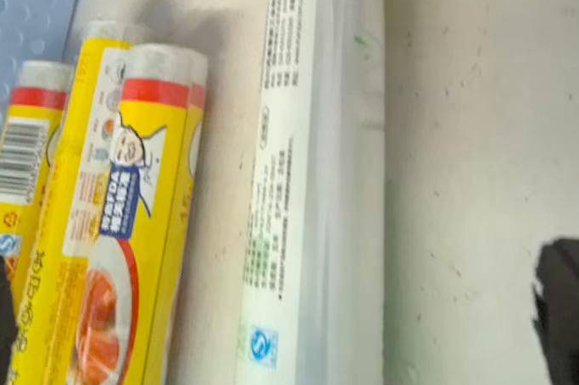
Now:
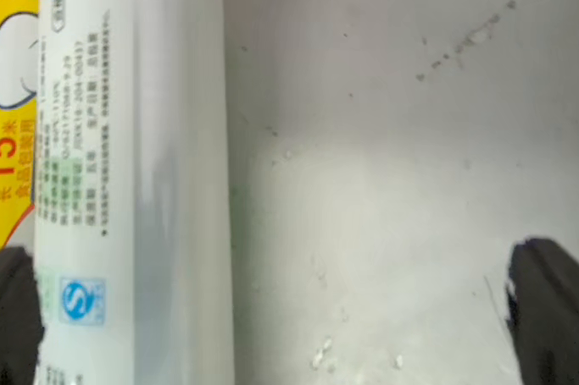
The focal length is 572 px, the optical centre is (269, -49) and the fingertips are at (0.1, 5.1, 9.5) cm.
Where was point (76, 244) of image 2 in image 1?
[262, 302]
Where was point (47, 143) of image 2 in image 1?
[251, 227]
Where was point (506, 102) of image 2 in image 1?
out of view
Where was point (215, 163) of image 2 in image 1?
[372, 268]
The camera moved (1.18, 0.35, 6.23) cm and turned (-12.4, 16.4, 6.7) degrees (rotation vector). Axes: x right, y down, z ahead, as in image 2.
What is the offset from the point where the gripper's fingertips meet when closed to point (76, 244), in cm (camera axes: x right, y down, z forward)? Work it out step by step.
In image 1: (262, 302)
Lens distortion: small
Corrected for the turn = (262, 302) rotated by (12.4, -16.4, -6.7) degrees = (134, 165)
Shift in y = 165 - 244 = -79 px
Pixels from centre = 165 - (-49) = 214 px
Depth = (focal length * move down - pixels from centre * move ahead) / shift = (572 * 0.35 - 214 * 6.23) / (-79) = (200.2 - 1333.22) / (-79) = -1133.02 / (-79) = 14.3 cm
Right of the camera: about -4.8 cm
Down from the camera: about 6.9 cm
From the fingertips = (right, down, depth) - fingertips = (-4.8, 6.9, 14.3) - (0.1, 5.1, 9.5) = (-4.9, 1.8, 4.8) cm
Between the fingers? no
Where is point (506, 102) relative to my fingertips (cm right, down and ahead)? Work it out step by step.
In image 1: out of view, so can't triangulate
Depth by eye: about 14.3 cm
Right of the camera: about 5.9 cm
Down from the camera: about 3.5 cm
From the fingertips = (right, down, depth) - fingertips = (5.9, 3.5, 14.3) - (0.1, 5.1, 9.5) = (5.8, -1.6, 4.8) cm
Between the fingers? no
